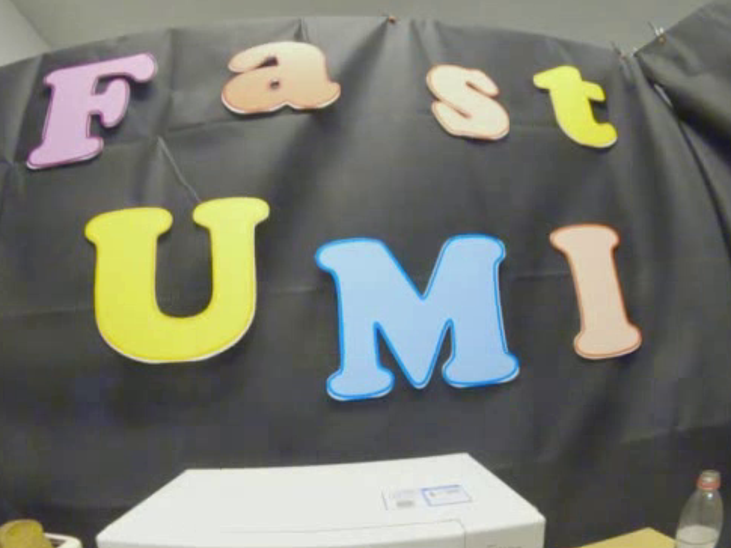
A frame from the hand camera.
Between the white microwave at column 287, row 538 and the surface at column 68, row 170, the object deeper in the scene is the surface at column 68, row 170.
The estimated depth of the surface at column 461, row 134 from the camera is 41.1 inches.
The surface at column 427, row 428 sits 32.2 inches from the camera.
